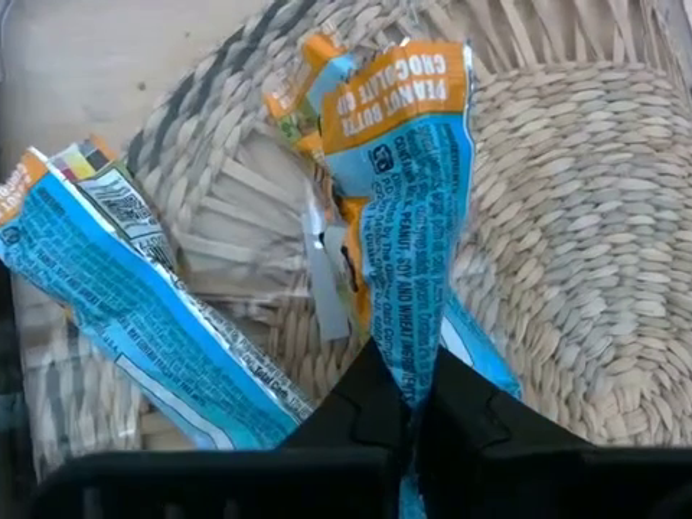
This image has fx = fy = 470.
Input: how far away is the point at (307,211) from the camera in this shot
Output: It's roughly 159 millimeters from the lens.
Input: Tell me the distance from the camera to the matching bar at (133,312).
Output: Somewhere near 122 millimeters.
Input: How far back from the lens is the point at (221,216)?
Output: 157 millimeters or so.
Input: What's the depth of the point at (244,289) in this frame?
Output: The camera is 153 millimeters from the point at (244,289).
